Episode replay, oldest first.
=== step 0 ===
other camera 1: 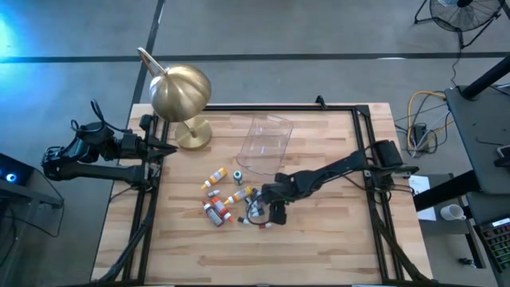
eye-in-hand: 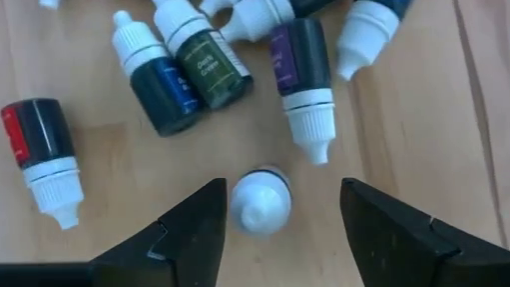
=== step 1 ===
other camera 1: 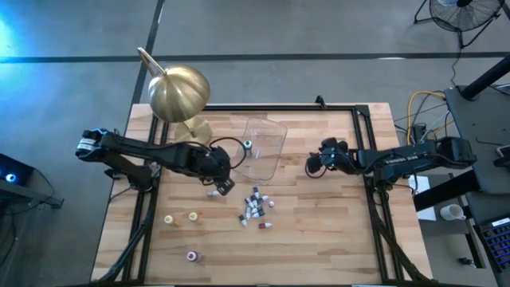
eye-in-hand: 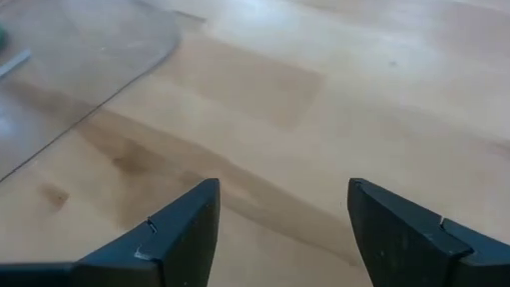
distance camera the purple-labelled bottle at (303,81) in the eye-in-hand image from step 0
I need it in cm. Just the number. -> 10.6
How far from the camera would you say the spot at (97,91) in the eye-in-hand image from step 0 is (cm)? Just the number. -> 13.0
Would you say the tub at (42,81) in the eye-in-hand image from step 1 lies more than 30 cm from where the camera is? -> No
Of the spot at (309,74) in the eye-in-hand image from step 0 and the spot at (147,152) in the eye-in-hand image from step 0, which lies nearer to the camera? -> spot at (309,74) in the eye-in-hand image from step 0
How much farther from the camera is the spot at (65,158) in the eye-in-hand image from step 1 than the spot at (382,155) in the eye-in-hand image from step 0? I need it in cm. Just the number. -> 7.6
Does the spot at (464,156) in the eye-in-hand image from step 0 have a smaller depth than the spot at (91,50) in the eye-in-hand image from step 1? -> Yes
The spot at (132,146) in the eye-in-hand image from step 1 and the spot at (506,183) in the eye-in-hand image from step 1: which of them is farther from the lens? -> spot at (132,146) in the eye-in-hand image from step 1
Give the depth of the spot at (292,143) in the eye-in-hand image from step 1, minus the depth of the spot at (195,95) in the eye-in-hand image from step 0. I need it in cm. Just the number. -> 6.5
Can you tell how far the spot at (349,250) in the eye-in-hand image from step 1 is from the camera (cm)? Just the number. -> 14.8
